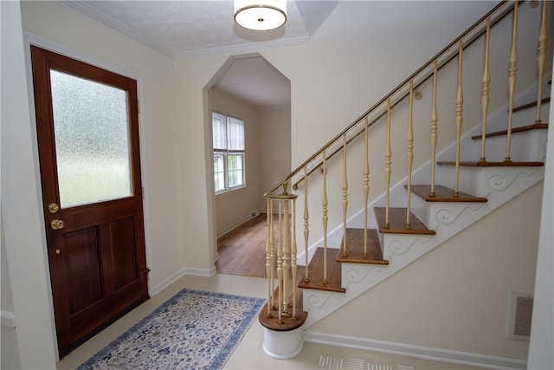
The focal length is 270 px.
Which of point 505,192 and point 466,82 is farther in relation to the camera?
point 466,82

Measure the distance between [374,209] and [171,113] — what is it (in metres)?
2.39

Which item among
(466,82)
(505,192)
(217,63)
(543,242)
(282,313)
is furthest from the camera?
(217,63)

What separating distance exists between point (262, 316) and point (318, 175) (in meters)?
1.42

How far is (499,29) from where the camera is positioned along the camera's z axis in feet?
7.45

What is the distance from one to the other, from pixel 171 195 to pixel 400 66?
8.81 feet

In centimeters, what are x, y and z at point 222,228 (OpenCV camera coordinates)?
(-101, 81, 505)

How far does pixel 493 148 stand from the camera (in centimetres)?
202

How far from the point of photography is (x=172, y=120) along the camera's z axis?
3.08 meters

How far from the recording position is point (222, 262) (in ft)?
11.9

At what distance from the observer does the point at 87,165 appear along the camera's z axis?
213 cm

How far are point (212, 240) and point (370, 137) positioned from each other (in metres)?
2.14

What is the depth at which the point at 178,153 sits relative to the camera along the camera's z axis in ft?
10.4

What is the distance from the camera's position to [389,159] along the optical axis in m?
1.76

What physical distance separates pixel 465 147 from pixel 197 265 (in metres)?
3.05

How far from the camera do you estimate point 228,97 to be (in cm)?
526

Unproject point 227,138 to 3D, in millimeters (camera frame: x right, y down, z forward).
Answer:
(-973, -914, 5289)

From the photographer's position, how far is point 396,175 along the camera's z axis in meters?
2.58

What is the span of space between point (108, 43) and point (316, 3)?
1.77 metres

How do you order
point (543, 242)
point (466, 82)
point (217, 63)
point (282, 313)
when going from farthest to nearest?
point (217, 63) > point (466, 82) > point (282, 313) > point (543, 242)

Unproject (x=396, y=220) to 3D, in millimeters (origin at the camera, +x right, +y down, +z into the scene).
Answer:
(894, 267, 2033)

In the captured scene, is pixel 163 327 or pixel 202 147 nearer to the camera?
pixel 163 327

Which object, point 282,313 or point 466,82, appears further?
point 466,82
